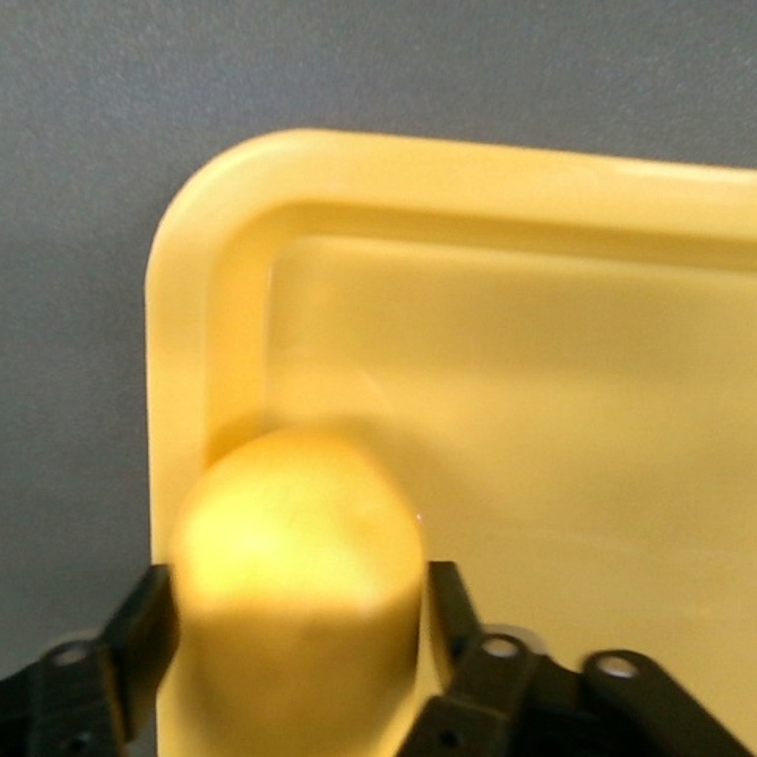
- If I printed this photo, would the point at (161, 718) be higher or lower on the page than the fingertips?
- Lower
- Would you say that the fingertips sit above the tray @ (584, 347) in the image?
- No
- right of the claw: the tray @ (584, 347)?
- Yes
